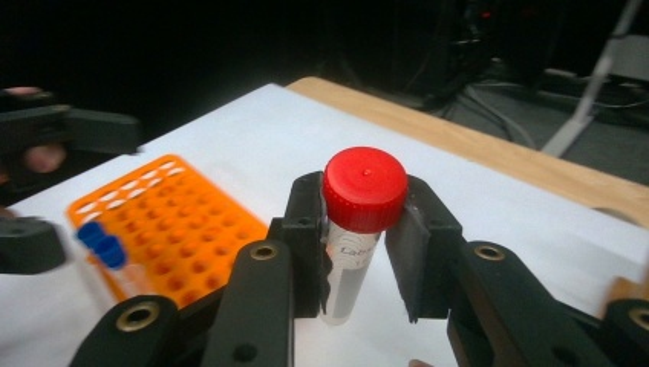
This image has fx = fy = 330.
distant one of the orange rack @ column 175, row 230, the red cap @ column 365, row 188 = orange rack
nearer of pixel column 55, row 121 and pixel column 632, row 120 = pixel column 55, row 121
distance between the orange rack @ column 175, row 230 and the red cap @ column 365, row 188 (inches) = 10.9
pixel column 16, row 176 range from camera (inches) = 7.4
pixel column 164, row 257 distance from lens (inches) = 11.0
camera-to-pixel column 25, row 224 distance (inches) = 5.2
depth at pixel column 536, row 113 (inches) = 63.5
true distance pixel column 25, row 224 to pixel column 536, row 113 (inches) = 75.2
